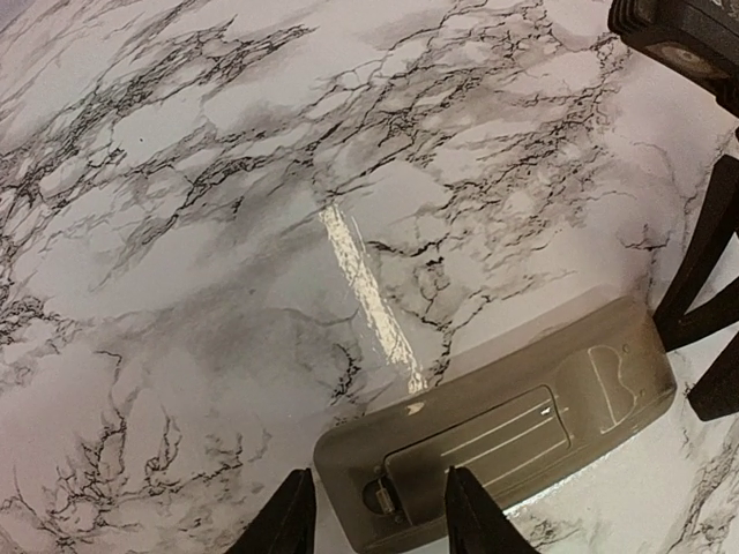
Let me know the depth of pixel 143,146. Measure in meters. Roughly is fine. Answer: 0.17 meters.
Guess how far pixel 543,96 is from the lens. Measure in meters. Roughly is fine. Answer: 0.17 meters.
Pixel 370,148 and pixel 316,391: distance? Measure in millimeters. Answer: 102 millimeters.
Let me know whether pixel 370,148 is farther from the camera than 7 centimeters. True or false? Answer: True.
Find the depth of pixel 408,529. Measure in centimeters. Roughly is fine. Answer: 10 centimeters.
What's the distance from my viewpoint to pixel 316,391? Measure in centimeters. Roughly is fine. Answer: 14 centimeters.
